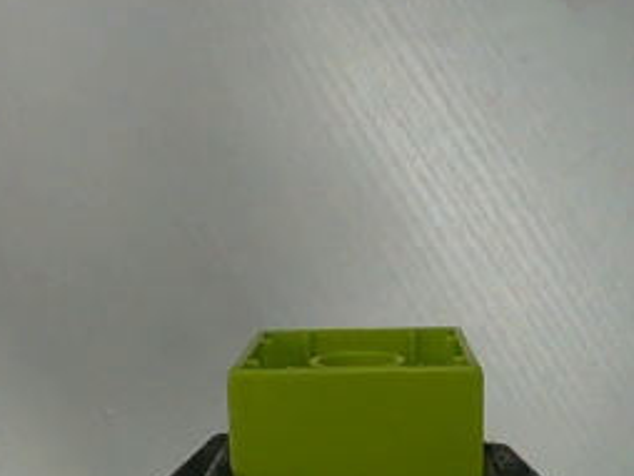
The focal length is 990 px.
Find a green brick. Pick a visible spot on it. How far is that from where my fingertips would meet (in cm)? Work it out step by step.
Where the fingertips would meet: pixel (358, 460), depth ≈ 14.9 cm
Green brick: pixel (353, 424), depth ≈ 12.4 cm
Ahead = object depth - fingertip depth = 12.4 - 14.9 = -2.5 cm
Right of the fingertips ≈ -0.1 cm
Down from the fingertips ≈ -0.8 cm
Total distance = √(ahead² + right² + down²) = √((-2.5)² + (-0.1)² + (-0.8)²) = 2.6 cm
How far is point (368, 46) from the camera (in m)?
0.349
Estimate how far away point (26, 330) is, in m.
0.332
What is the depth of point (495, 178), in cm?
33.5
